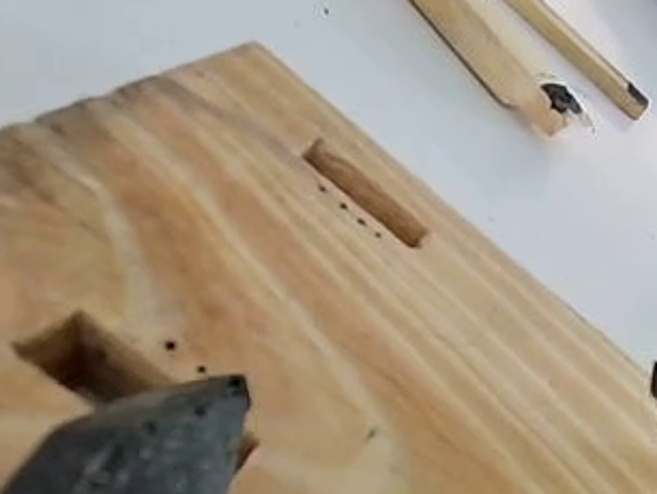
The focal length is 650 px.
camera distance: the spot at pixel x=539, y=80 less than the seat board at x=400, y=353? no
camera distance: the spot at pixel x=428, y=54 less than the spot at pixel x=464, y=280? no
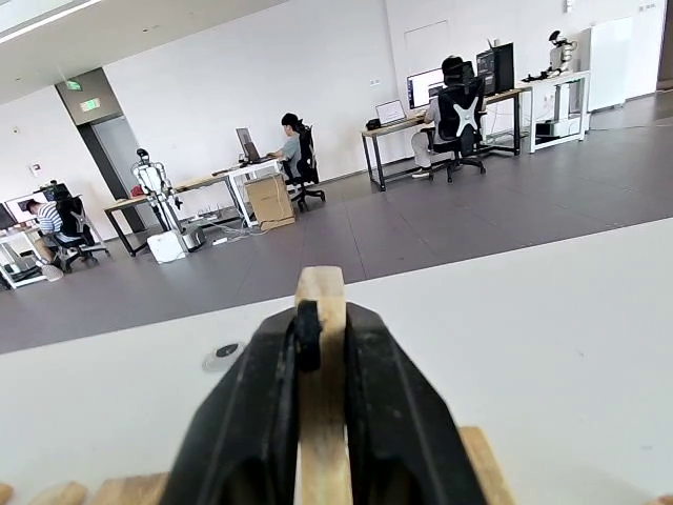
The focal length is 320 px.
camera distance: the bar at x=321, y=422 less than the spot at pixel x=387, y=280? yes
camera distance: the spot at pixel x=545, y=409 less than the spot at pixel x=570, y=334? yes
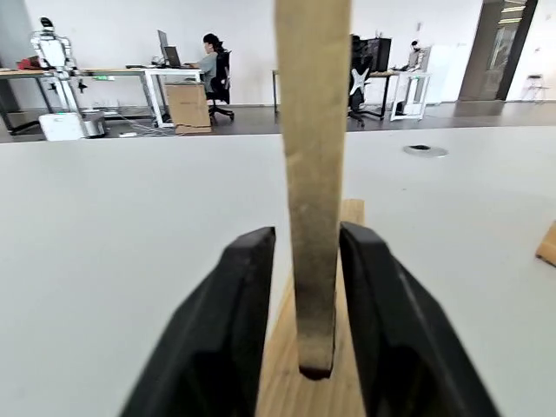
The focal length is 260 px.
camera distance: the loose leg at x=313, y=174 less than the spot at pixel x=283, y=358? yes
